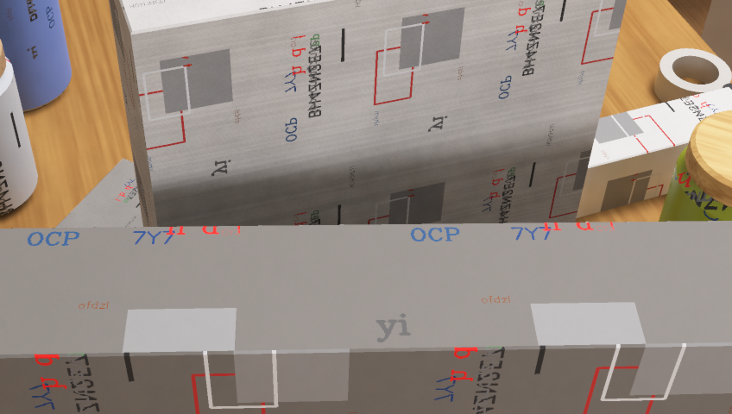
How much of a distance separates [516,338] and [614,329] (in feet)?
0.11

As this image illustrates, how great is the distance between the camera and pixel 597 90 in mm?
470

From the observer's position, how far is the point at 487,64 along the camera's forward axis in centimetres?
43.8

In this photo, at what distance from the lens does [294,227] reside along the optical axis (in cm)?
39.4

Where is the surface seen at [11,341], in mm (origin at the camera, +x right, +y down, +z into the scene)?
(-111, 42, 355)

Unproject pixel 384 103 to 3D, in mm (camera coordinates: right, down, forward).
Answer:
(7, -40, 435)

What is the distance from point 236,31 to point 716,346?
0.627 feet

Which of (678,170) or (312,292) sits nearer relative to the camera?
(312,292)

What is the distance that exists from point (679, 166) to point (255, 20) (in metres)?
0.26

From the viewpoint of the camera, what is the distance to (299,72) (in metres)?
0.41

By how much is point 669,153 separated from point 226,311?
1.310 feet

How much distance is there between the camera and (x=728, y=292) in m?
0.38

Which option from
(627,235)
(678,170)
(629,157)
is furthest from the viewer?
(629,157)

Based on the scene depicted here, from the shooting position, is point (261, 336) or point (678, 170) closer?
point (261, 336)

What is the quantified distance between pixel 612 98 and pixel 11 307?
0.52 m

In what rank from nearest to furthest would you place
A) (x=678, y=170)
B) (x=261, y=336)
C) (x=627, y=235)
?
1. (x=261, y=336)
2. (x=627, y=235)
3. (x=678, y=170)

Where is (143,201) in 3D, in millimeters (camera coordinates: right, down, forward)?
(-95, -2, 484)

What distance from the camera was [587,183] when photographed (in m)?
0.68

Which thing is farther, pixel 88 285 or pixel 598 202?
pixel 598 202

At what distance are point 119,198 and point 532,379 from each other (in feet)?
1.16

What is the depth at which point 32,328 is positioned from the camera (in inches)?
14.13

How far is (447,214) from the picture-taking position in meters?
0.49

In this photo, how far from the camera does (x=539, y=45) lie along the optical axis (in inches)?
17.35
